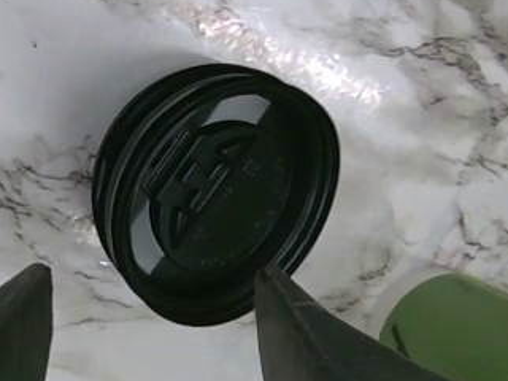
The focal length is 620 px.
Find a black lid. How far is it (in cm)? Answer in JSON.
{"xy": [216, 165], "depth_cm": 22.0}
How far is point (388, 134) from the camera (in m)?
0.271
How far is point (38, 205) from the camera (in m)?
0.237
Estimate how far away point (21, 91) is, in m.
0.221
